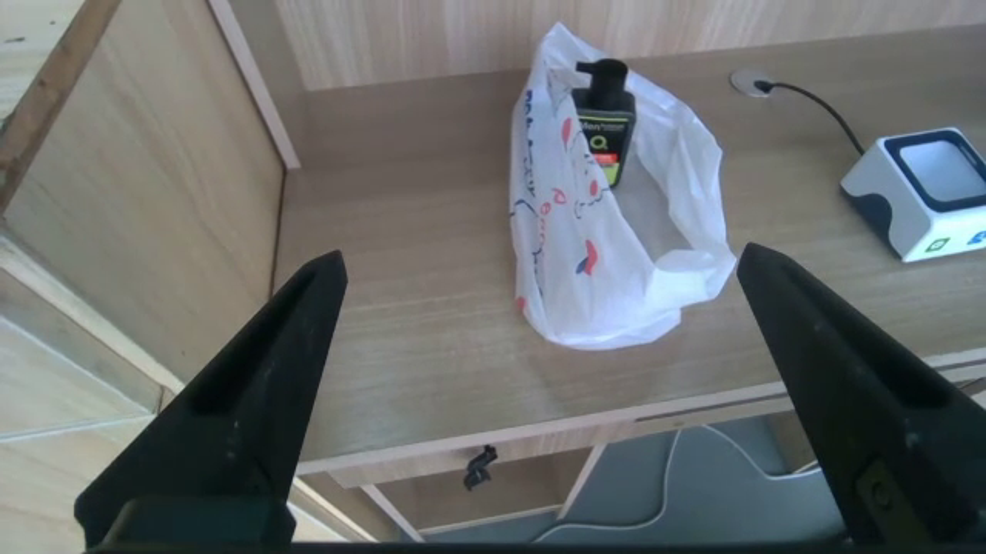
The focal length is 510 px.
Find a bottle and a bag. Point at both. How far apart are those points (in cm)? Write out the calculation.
Bottle: at (604, 102), depth ≈ 44.5 cm
Bag: at (621, 246), depth ≈ 32.6 cm
Gap in the image plane ≈ 13.8 cm
Depth gap = 44.5 - 32.6 = 11.9 cm
Total distance = √(gap in the image plane² + depth gap²) = √(13.8² + 11.9²) = 18.2 cm
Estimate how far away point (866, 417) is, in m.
0.082
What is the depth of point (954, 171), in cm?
46.3
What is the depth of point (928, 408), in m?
0.079
